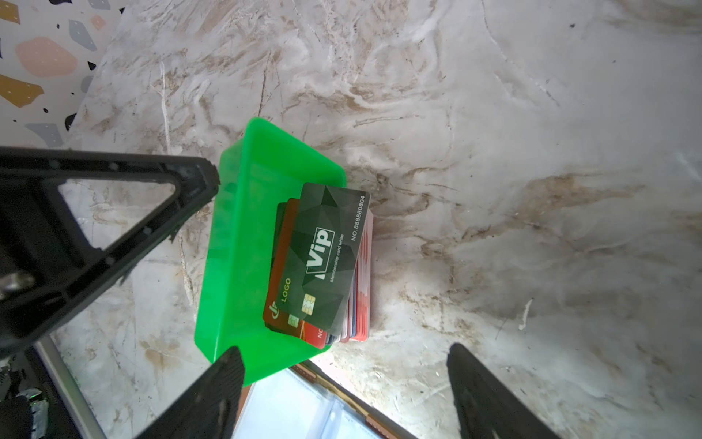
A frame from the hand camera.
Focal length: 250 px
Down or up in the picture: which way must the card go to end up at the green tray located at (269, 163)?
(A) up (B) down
A
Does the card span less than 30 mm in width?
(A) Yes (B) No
B
